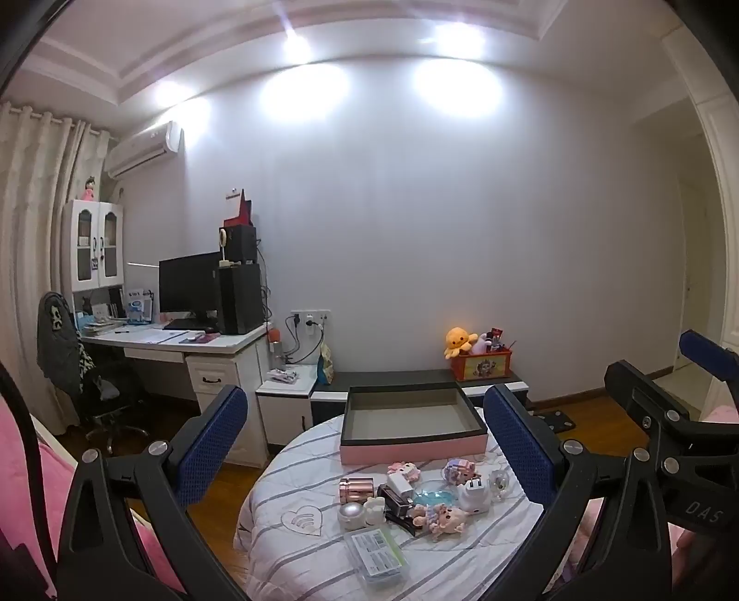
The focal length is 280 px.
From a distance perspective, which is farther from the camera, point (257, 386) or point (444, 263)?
point (444, 263)

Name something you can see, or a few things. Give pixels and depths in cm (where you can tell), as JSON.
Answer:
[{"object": "chair", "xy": [69, 352]}, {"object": "red toy box", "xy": [483, 365], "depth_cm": 141.0}, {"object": "green label", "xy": [379, 557]}, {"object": "empty pink box", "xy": [414, 451], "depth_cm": 44.8}, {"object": "monitor", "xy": [190, 285], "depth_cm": 150.6}, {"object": "rose-gold cylinder", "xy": [356, 489], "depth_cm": 35.2}]

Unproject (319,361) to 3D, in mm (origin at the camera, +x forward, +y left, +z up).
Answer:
(1470, 227, -299)

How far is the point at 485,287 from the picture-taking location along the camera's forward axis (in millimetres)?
1554

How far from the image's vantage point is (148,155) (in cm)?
145.3

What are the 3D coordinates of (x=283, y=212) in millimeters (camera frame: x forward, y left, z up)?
(1572, 466, 541)

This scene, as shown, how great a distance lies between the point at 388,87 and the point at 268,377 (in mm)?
1918

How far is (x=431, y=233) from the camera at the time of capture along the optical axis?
1.536 metres

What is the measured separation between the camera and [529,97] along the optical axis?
53.53 inches

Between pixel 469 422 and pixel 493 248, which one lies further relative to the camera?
pixel 493 248

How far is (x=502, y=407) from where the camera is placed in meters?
0.095

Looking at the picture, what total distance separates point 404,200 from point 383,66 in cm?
101.2

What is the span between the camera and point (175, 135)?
4.860ft

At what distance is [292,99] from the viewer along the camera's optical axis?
1.474 m

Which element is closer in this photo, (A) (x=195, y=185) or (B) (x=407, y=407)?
(B) (x=407, y=407)

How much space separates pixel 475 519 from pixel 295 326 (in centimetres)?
146.9

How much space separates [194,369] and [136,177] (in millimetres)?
1759

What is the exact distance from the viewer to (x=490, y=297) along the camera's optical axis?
155.9 cm
